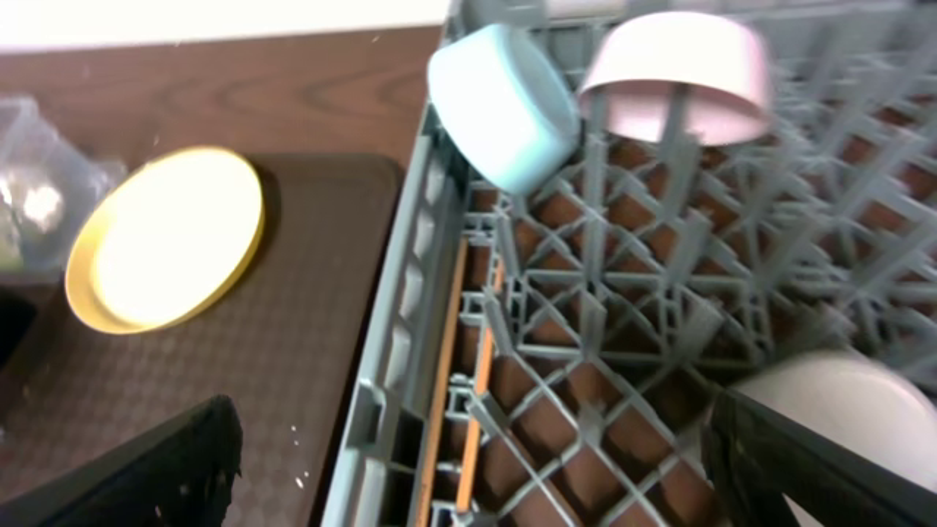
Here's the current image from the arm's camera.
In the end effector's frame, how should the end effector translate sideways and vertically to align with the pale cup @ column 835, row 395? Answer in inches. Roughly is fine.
6 inches right, 2 inches down.
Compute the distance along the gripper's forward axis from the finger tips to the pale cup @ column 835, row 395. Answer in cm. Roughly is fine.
Around 7 centimetres.
